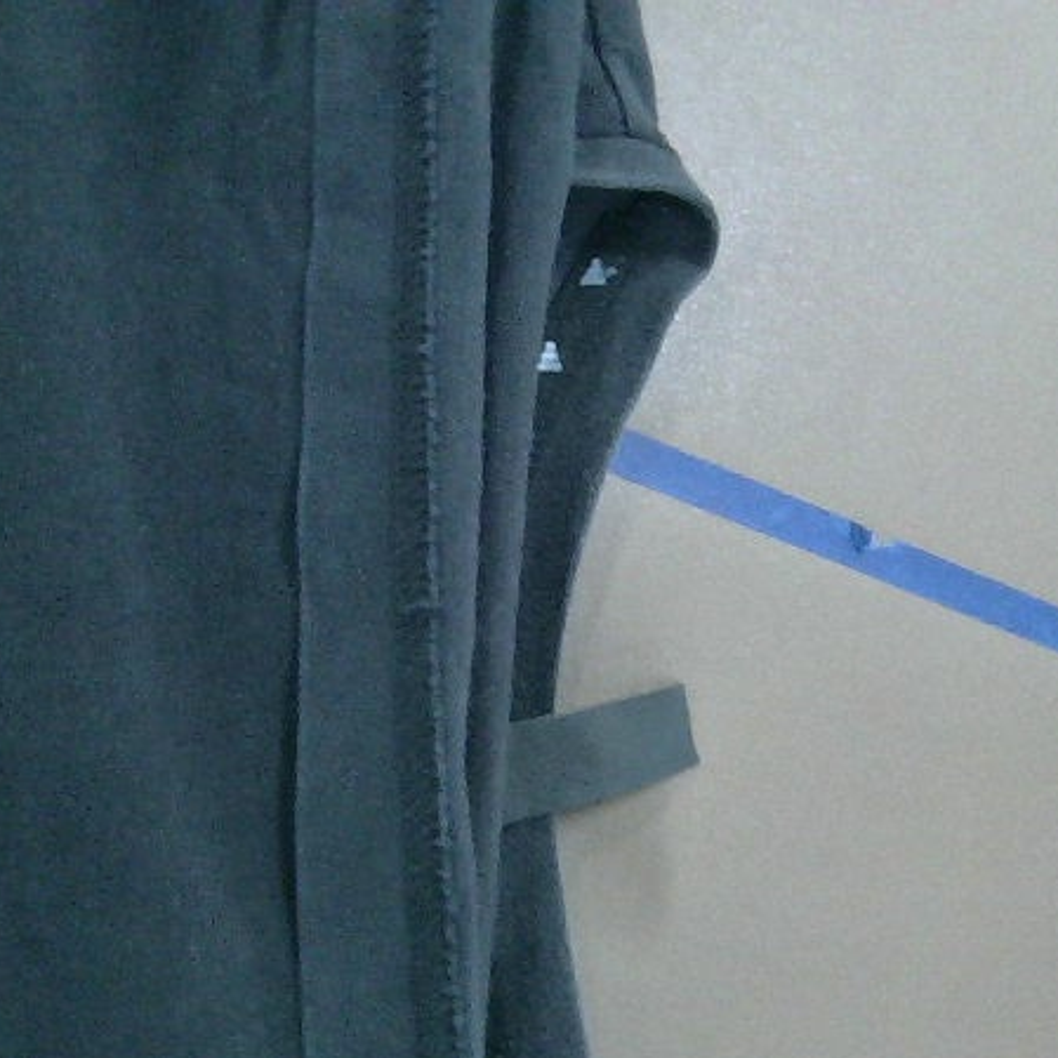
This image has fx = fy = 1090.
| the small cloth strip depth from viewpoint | 19.4 centimeters |
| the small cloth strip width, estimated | 1.7 centimeters |
